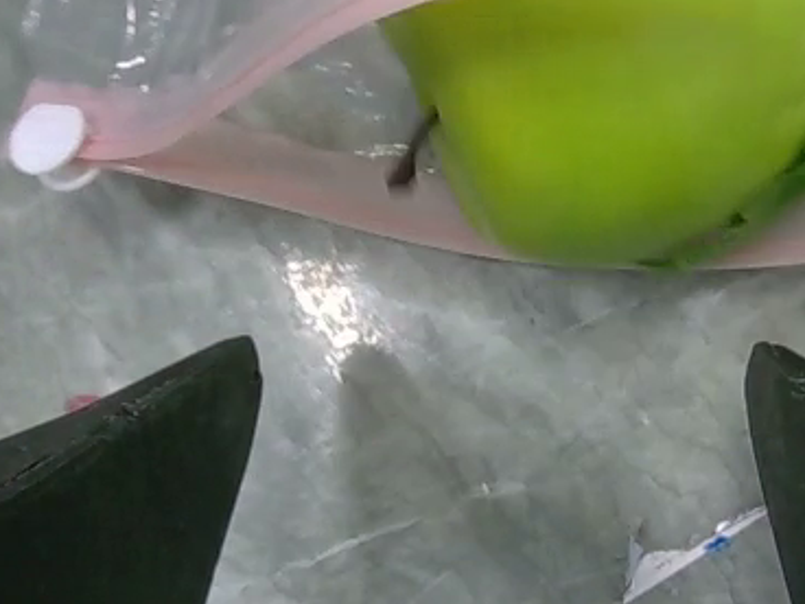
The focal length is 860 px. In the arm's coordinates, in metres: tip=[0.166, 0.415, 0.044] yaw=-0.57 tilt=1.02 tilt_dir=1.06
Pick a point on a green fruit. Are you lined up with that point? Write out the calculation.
Green fruit: at (622, 103)
Going straight down, the gripper lands at: (519, 367)
Offset right in the picture ≈ 0.021 m
Offset up in the picture ≈ 0.037 m
Picture right, in the arm's axes = (cos(yaw), sin(yaw)) = (cos(-0.57), sin(-0.57)) = (0.842, -0.540)
Picture up, in the arm's axes = (-sin(yaw), cos(yaw)) = (0.540, 0.842)
Move = offset right * picture right + offset up * picture up = 0.021 * (0.842, -0.540) + 0.037 * (0.540, 0.842) = (0.038, 0.020) m
Target = tip + move = (0.166, 0.415) + (0.038, 0.020) = (0.204, 0.435) m
Length of the move = sqrt(0.038^2 + 0.020^2) = 0.043 m
Lined up (within 0.02 m)? 0.043 >= 0.02, so no
